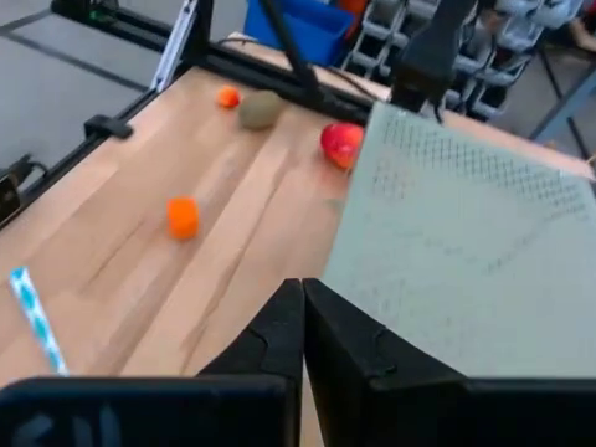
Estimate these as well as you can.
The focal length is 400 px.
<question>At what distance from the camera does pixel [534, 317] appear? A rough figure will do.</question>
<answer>11 inches</answer>
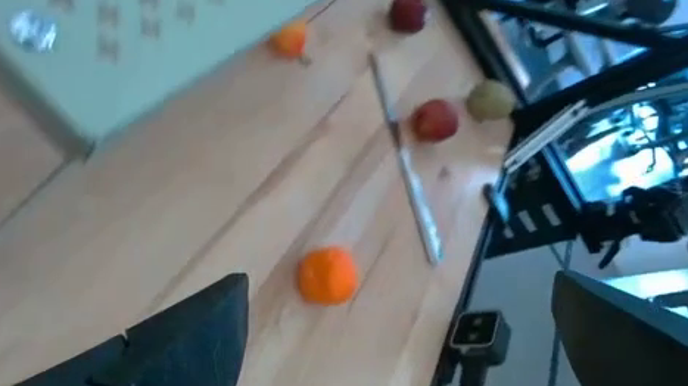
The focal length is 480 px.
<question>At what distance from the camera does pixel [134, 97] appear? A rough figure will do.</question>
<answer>5 inches</answer>
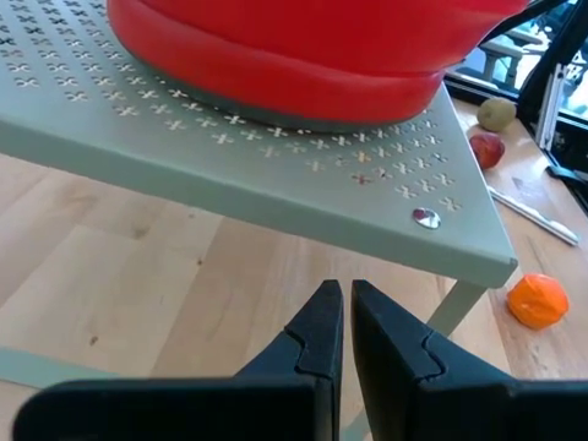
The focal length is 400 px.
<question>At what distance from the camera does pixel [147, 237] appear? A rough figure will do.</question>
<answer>12 inches</answer>
